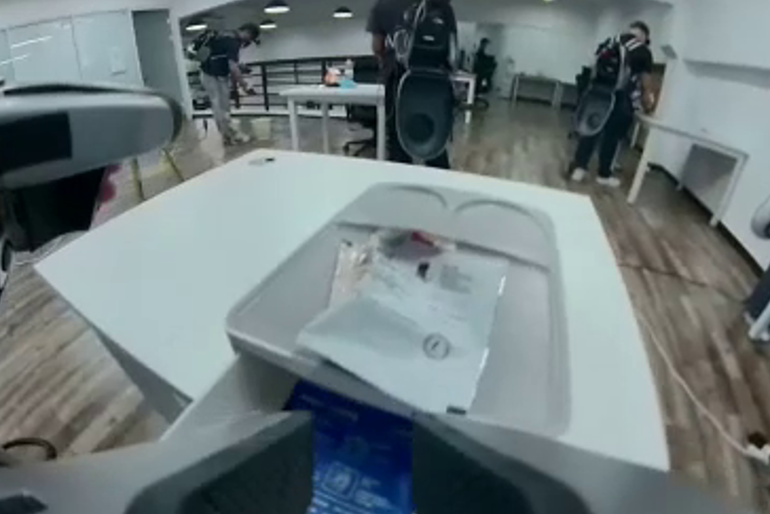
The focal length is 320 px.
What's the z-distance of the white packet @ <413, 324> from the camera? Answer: 0.166 m
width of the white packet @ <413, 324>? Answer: 0.087 m
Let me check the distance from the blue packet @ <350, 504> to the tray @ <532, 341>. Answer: 0.138 m
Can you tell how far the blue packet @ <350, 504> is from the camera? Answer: 0.151 m
